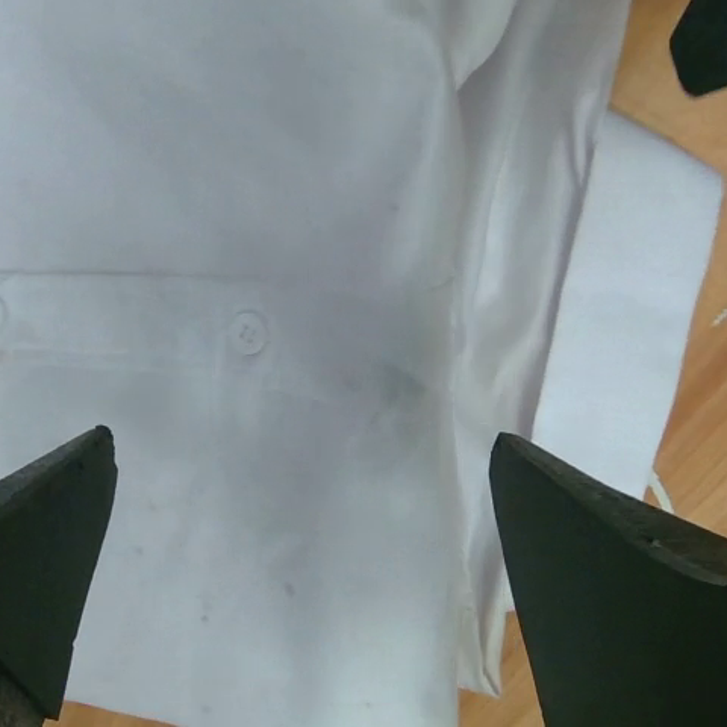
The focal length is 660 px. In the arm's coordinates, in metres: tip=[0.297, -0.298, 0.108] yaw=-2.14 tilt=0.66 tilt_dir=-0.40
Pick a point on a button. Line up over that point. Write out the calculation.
Button: at (250, 336)
Spot straight below the gripper: (316, 408)
Error right in the picture: about -0.019 m
Error up in the picture: about 0.019 m
Picture right, in the arm's axes = (cos(yaw), sin(yaw)) = (cos(-2.14), sin(-2.14)) = (-0.539, -0.842)
Picture up, in the arm's axes = (-sin(yaw), cos(yaw)) = (0.842, -0.539)
Move = error right * picture right + error up * picture up = -0.019 * (-0.539, -0.842) + 0.019 * (0.842, -0.539) = (0.026, 0.006) m
Goal = tip + move = (0.297, -0.298) + (0.026, 0.006) = (0.323, -0.292) m
Length of the move = sqrt(0.026^2 + 0.006^2) = 0.027 m
Lined up already (within 0.02 m)? 0.027 >= 0.02, so no
